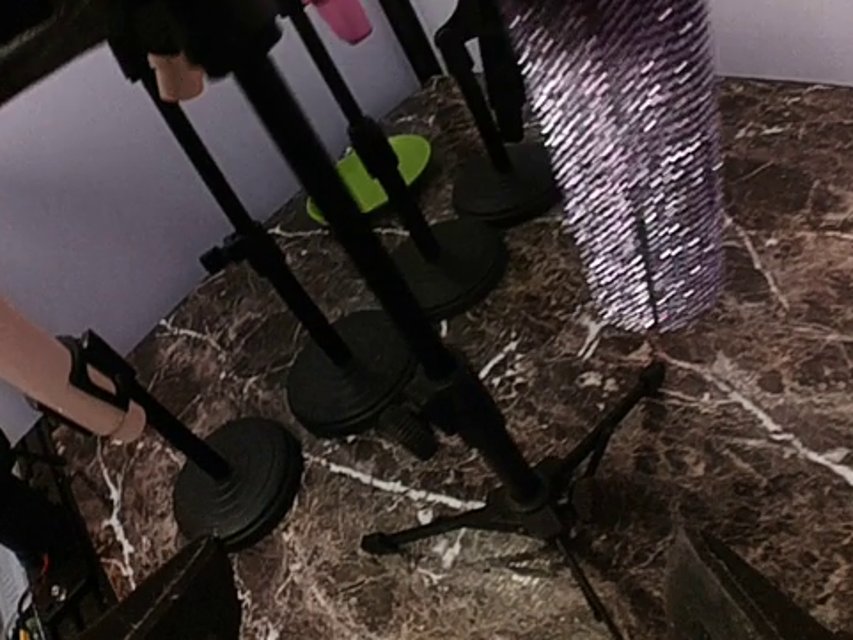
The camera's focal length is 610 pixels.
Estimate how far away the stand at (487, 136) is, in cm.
50.0
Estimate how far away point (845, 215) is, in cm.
36.6
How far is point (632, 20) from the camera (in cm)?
9.3
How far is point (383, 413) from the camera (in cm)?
40.4
